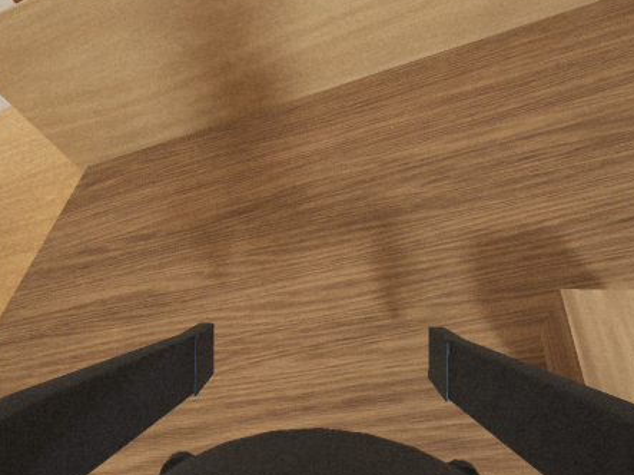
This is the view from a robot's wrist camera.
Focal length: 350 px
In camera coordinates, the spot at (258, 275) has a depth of 25.3 cm.
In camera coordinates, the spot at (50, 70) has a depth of 35.4 cm.
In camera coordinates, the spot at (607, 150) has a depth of 23.1 cm.
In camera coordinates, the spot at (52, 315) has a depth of 29.3 cm.
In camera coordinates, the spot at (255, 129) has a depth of 38.0 cm.
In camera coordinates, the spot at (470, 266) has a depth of 20.9 cm.
